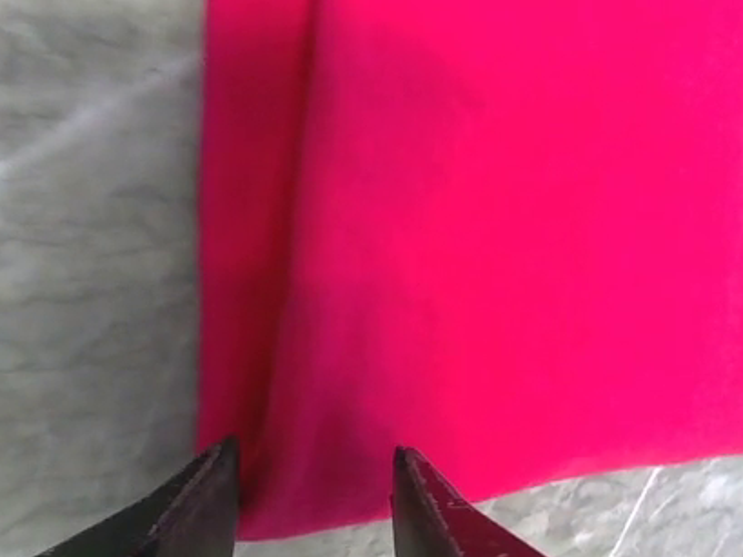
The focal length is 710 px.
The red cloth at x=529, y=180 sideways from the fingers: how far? right: 51 mm
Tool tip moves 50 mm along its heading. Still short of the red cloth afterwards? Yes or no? yes
